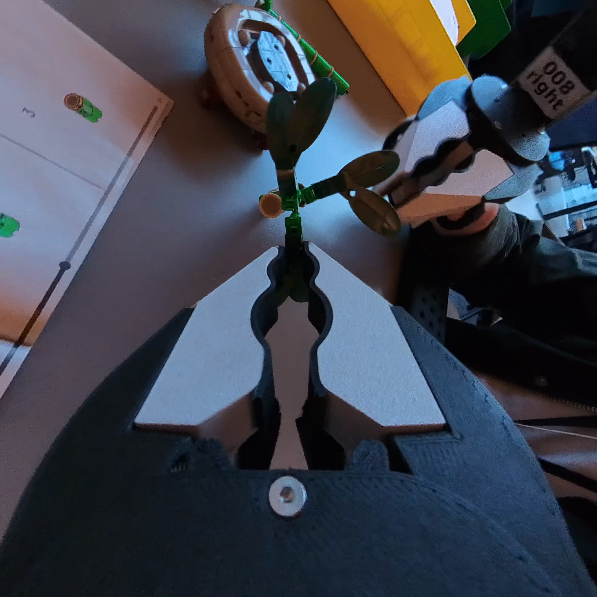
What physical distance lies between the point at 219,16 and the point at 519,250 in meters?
0.438

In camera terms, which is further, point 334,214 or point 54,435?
point 334,214

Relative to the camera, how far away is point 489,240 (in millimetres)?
372

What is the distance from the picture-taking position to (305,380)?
276 millimetres

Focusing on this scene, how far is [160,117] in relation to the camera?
22.3cm

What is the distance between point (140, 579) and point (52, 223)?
7.12 inches

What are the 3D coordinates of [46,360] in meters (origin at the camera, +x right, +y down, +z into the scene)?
(-0.129, 0.031, 0.164)

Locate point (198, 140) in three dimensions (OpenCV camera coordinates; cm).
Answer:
(-7.9, -12.7, 24.1)

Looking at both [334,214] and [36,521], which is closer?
[36,521]

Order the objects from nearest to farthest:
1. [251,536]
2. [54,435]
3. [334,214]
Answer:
[251,536] < [54,435] < [334,214]

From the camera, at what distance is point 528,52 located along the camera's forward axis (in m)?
0.808

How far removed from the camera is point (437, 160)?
8.52 inches

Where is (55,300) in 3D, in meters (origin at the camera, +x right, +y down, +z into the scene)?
(-0.122, 0.000, 0.159)

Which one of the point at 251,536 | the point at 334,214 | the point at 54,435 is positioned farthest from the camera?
the point at 334,214

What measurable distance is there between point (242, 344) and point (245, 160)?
0.231 meters

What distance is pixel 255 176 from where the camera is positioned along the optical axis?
275 mm

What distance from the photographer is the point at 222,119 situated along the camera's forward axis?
261mm

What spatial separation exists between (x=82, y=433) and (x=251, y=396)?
0.034m

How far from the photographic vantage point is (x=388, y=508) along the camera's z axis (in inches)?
2.02

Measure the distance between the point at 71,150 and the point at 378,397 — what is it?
8.55 inches

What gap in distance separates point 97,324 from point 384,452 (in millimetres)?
177

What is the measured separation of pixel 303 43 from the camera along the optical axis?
32.7cm

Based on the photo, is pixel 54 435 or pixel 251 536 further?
pixel 54 435
